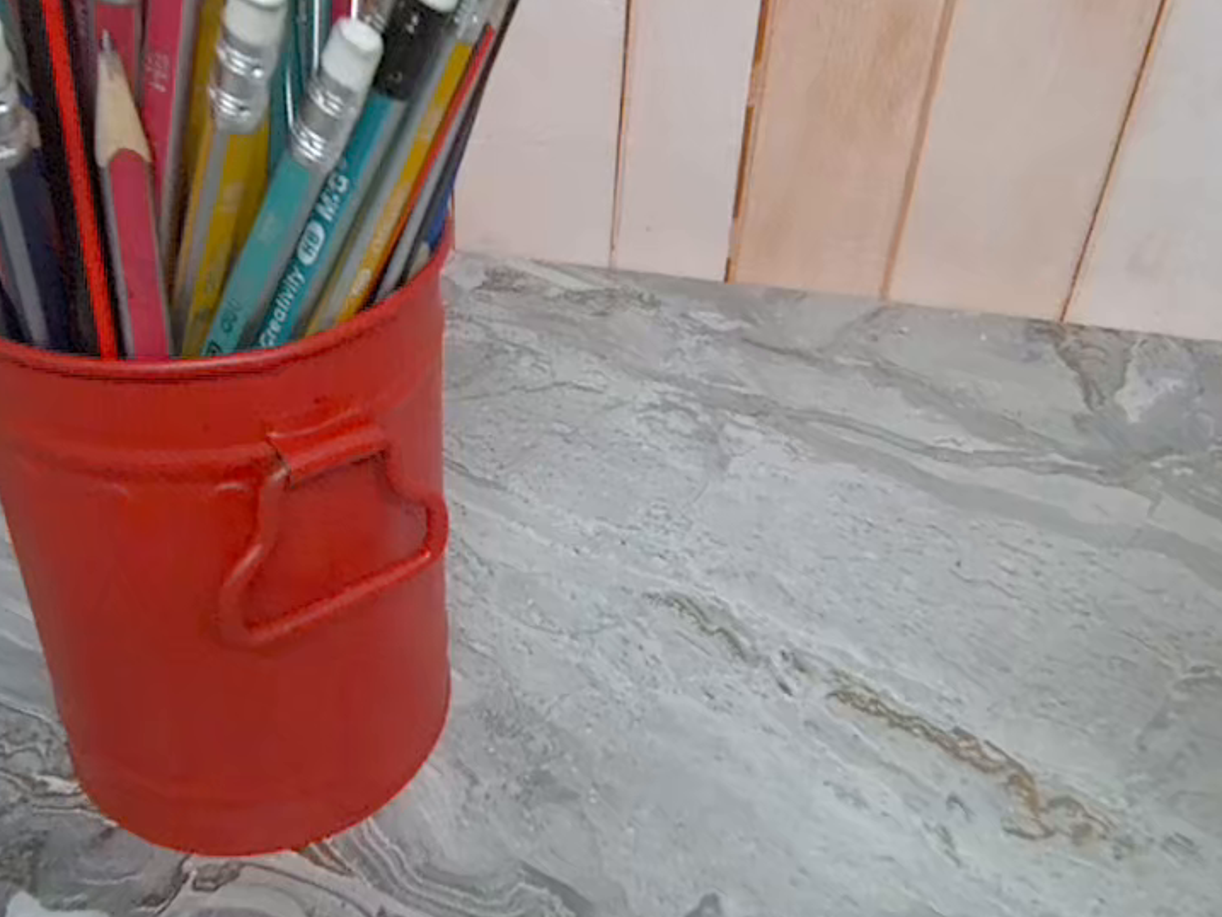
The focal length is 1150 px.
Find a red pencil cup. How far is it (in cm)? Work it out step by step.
Position in the image: (227, 495)
Edges: (23, 569), (445, 544)
Size in pixels = √((445 − 23)² + (569 − 544)²) = 423 px
Real size ≈ 7.6 cm
Distance = focal length × real size ÷ size in pixels = 1150 × 7.6 ÷ 423 = 20.7 cm
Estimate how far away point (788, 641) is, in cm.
29.3
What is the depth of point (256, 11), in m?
0.135
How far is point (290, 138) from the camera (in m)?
0.158
